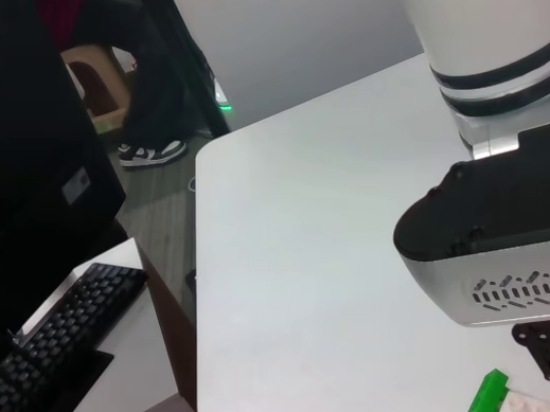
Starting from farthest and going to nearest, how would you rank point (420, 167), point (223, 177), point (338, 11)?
point (338, 11) → point (223, 177) → point (420, 167)

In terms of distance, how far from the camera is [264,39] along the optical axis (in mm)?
793

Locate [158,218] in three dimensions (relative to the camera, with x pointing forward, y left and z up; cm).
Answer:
(204.2, 36.9, -4.0)

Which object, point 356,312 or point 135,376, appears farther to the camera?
point 135,376

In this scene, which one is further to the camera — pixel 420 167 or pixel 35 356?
pixel 35 356

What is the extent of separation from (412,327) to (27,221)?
0.520 metres

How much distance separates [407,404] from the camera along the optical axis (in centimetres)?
40.9

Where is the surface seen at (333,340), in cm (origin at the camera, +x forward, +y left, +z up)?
(46.9, -4.3, -9.9)

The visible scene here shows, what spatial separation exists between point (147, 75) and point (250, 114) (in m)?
1.516

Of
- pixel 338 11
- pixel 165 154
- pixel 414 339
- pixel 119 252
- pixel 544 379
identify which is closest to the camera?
pixel 544 379

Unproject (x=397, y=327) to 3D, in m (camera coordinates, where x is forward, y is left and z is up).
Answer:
(0.455, -0.087, -0.087)

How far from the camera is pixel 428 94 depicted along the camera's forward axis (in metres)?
0.660

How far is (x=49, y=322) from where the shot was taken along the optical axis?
905 millimetres

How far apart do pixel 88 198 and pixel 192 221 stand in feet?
3.581

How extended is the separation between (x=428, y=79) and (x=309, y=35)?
18.5 centimetres

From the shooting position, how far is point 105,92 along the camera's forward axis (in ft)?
7.938

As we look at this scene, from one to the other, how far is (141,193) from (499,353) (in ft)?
6.206

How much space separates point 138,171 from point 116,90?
0.311 meters

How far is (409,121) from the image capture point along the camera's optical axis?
2.093ft

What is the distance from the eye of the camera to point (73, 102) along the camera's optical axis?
0.813m

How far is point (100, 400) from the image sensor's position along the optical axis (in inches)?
31.53

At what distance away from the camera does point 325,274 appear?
521 millimetres

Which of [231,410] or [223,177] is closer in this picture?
[231,410]
